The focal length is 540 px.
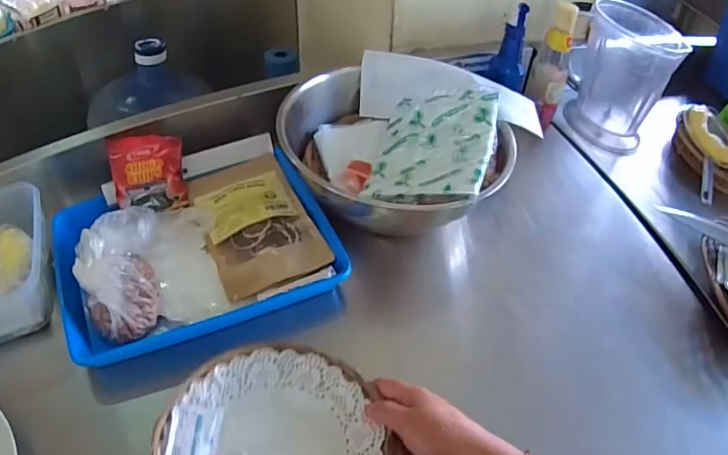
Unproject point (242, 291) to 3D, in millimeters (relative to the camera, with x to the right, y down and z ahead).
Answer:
(-133, 69, 581)

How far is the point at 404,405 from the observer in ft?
1.457

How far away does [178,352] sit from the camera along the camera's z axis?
0.551 m

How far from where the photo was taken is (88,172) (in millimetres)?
717

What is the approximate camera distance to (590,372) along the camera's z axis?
0.578m

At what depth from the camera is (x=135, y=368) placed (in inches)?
21.15

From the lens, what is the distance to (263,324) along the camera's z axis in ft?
1.911

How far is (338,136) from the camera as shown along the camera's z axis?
2.382 feet

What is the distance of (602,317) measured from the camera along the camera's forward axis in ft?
2.077

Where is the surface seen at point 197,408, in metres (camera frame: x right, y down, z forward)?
(-0.156, 0.170, 0.476)

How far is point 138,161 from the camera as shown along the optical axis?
2.067ft

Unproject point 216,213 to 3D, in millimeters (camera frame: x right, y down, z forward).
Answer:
(-177, -19, 640)
